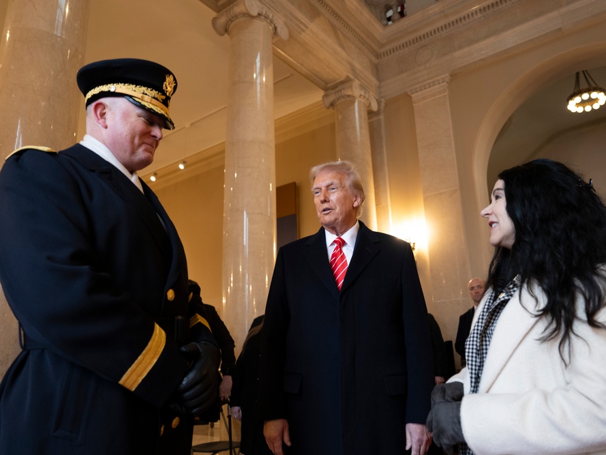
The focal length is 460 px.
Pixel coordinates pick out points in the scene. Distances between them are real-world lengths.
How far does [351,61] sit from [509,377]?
7603mm

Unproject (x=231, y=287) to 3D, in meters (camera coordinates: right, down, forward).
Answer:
(-0.81, 0.68, 5.20)

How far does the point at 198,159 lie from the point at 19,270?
39.1 ft

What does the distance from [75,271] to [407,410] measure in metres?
1.46

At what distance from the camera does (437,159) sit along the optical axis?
7.84 m

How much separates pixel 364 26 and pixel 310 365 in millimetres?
7607

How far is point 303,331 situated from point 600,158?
39.0ft

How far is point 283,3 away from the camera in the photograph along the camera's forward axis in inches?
263

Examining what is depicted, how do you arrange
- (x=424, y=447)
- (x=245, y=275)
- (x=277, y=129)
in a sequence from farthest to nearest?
(x=277, y=129), (x=245, y=275), (x=424, y=447)

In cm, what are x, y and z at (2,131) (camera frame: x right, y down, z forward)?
(-205, -65, 318)

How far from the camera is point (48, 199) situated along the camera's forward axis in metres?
1.26

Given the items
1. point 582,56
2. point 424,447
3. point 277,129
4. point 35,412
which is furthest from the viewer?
point 277,129

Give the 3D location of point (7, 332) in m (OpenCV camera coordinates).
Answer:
(-1.80, 0.64, 2.83)

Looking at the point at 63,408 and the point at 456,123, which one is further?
the point at 456,123

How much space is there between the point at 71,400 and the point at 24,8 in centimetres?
342

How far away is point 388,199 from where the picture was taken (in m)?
8.48

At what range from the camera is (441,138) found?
7.88 meters

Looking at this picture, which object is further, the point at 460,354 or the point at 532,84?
the point at 532,84

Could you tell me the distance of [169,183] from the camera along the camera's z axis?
44.9 feet

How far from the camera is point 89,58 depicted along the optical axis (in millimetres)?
8670

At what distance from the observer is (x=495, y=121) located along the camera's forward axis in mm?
7827

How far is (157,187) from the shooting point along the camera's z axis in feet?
46.0
